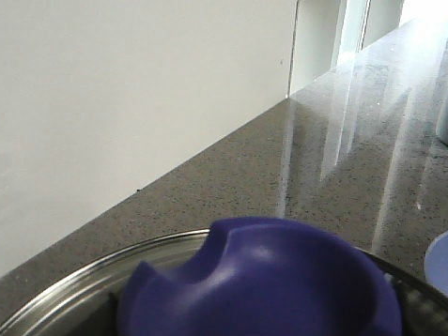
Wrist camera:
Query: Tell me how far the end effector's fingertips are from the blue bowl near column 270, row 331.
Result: 1.5 centimeters
